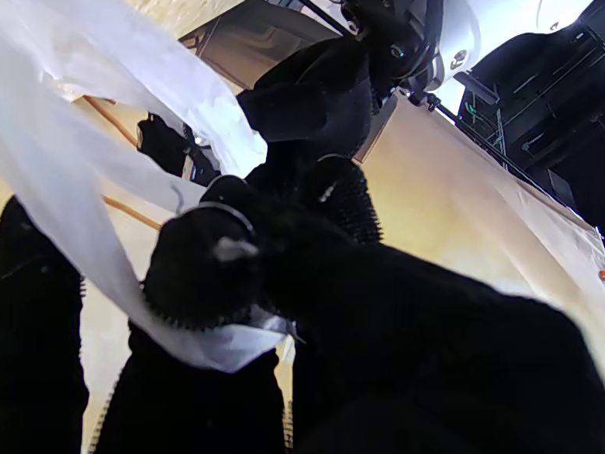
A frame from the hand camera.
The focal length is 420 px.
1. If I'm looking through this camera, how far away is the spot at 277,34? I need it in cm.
The spot at 277,34 sits about 94.2 cm away.
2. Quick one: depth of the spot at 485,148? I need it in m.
Looks like 1.124 m.
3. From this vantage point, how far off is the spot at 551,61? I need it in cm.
Roughly 333.0 cm.
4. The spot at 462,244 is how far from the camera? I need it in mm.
It's 820 mm away.
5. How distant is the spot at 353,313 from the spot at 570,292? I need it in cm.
Close to 103.8 cm.
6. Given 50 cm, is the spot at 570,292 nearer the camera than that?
no
